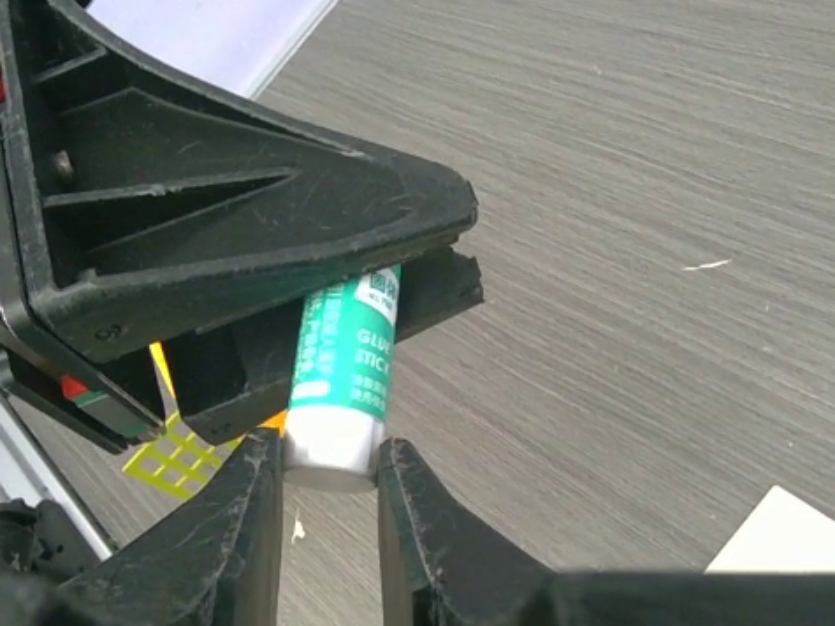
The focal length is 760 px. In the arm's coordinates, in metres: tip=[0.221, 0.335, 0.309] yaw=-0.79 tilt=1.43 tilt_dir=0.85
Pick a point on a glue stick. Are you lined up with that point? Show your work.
Glue stick: pixel (347, 334)
Where the gripper would land if it went straight down: (330, 455)
Gap right in the picture ≈ 0.011 m
Gap up in the picture ≈ 0.016 m
Picture right, in the arm's axes = (cos(yaw), sin(yaw)) = (cos(-0.79), sin(-0.79)) = (0.704, -0.710)
Picture up, in the arm's axes = (-sin(yaw), cos(yaw)) = (0.710, 0.704)
Move = gap right * picture right + gap up * picture up = 0.011 * (0.704, -0.710) + 0.016 * (0.710, 0.704) = (0.019, 0.003) m
Target = tip + move = (0.221, 0.335) + (0.019, 0.003) = (0.240, 0.338) m
Length of the move = sqrt(0.019^2 + 0.003^2) = 0.019 m
Lined up (within 0.02 m)? 0.019 < 0.02, so yes
